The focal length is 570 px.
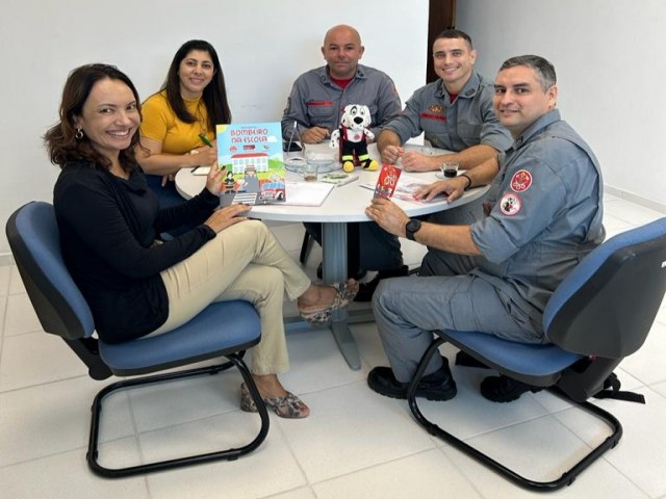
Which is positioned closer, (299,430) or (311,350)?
(299,430)

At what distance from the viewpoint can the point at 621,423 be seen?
1.92 metres

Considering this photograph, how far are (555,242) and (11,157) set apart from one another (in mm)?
2869

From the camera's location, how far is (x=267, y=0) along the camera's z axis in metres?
3.27

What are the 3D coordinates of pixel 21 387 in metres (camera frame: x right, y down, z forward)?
(-1.19, 0.53, 2.17)

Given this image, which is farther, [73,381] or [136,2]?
[136,2]

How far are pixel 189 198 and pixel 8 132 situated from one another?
1.68m

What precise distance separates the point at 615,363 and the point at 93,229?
1.42 meters

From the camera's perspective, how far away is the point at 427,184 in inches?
81.7

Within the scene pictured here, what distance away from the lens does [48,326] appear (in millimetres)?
1521

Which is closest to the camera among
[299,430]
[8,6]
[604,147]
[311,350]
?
[299,430]

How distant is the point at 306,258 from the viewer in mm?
3262

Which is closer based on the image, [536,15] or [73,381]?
[73,381]

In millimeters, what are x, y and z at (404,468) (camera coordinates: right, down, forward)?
(220, 675, 1745)

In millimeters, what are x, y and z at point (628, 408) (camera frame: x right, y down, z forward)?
(1040, 559, 1996)

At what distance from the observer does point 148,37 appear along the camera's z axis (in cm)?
312

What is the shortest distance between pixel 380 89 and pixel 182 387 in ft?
6.01

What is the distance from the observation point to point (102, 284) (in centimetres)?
155

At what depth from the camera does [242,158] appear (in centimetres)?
190

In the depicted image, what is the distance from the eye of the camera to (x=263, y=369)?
6.32 ft

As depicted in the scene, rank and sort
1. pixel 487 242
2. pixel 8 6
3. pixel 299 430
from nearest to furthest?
1. pixel 487 242
2. pixel 299 430
3. pixel 8 6

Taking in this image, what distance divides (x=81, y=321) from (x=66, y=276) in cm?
13

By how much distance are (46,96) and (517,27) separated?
3681mm
